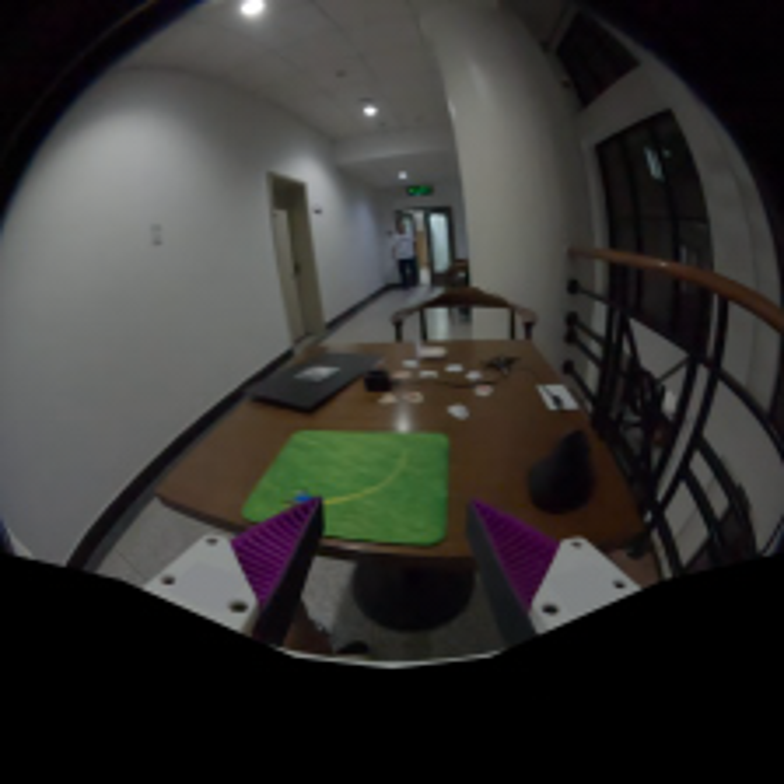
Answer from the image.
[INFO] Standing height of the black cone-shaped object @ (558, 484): 67 millimeters.
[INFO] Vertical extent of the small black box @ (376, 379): 31 millimeters.
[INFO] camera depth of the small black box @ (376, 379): 625 millimeters.
